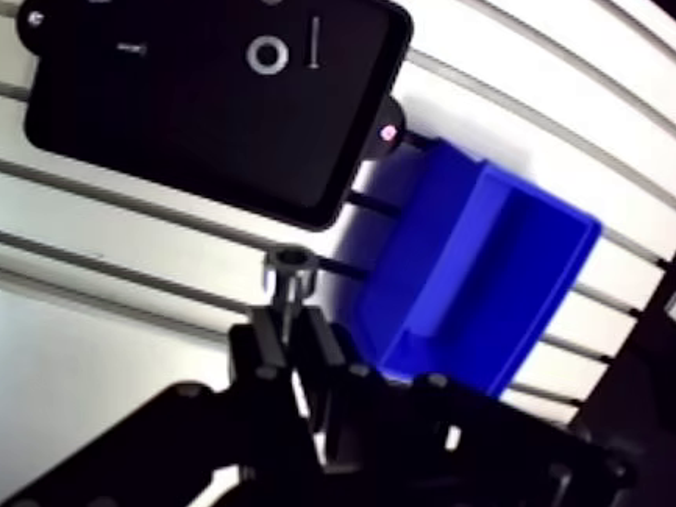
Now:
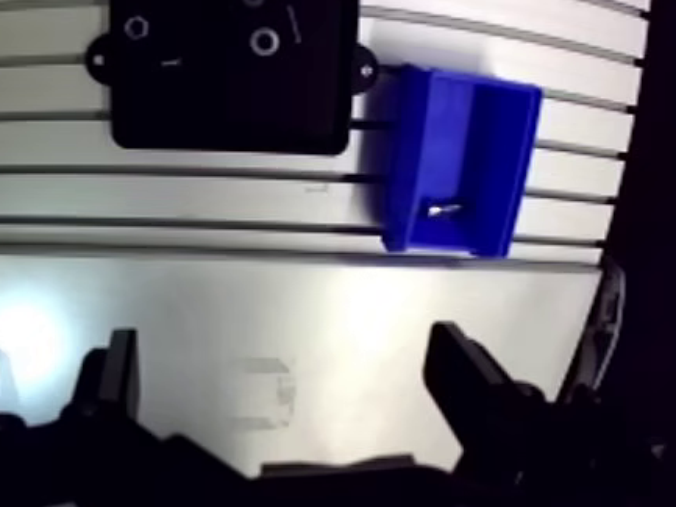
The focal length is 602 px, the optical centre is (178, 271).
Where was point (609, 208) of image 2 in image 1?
[602, 366]
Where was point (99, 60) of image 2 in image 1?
[35, 18]
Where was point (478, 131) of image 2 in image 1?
[496, 246]
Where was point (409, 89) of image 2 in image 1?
[437, 173]
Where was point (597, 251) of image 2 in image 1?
[571, 410]
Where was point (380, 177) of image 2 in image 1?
[360, 270]
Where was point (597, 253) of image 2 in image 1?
[571, 412]
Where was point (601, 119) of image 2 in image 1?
[631, 267]
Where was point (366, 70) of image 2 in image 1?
[387, 132]
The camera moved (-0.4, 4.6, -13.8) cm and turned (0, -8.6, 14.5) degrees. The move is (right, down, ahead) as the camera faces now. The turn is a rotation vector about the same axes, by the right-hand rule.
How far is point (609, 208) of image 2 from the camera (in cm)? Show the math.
Same point in image 1: (602, 366)
Lens distortion: too large to triangulate
Estimated depth ≈ 50.6 cm
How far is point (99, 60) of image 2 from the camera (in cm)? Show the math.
Same point in image 1: (35, 18)
Lens distortion: too large to triangulate
Estimated depth ≈ 47.0 cm
